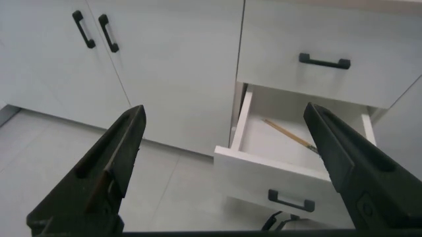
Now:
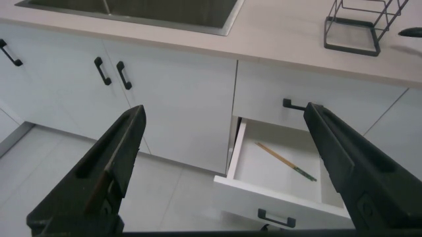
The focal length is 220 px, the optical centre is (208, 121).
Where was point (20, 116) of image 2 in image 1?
[3, 99]
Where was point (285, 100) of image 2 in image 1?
[302, 55]
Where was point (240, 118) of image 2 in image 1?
[245, 85]
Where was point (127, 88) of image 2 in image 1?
[114, 51]
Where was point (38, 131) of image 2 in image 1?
[23, 117]
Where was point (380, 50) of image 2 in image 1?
out of view
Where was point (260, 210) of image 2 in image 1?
[270, 191]
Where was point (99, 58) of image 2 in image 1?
[78, 12]
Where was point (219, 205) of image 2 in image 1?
[220, 188]
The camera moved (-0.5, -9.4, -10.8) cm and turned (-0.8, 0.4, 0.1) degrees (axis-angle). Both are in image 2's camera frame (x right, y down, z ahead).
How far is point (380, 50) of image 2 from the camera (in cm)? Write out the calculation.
Same point in image 1: out of view, so can't triangulate
Estimated depth ≈ 49.5 cm
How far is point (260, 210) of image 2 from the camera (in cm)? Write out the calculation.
Same point in image 1: (270, 191)
Lens distortion: small
With the camera's turn undone = (270, 191) rotated by (0.8, -0.4, -0.1) degrees = (268, 187)
Parallax in y = 187 - 210 = -23 px
Pixels from centre = 187 - 121 = 66 px
Depth = (focal length × move down - pixels from centre × move ahead) / parallax = (220 × (-9.4) - 66 × (-10.8)) / (-23) = (-2068 - (-712.8)) / (-23) = -1355.2 / (-23) = 58.9 cm
